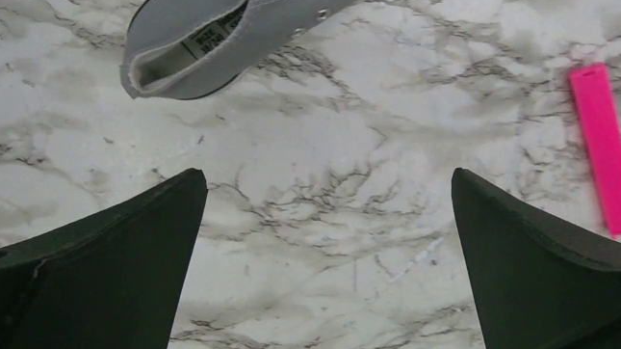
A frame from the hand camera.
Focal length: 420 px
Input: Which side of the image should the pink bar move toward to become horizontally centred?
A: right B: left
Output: B
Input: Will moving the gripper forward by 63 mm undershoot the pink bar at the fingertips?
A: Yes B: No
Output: A
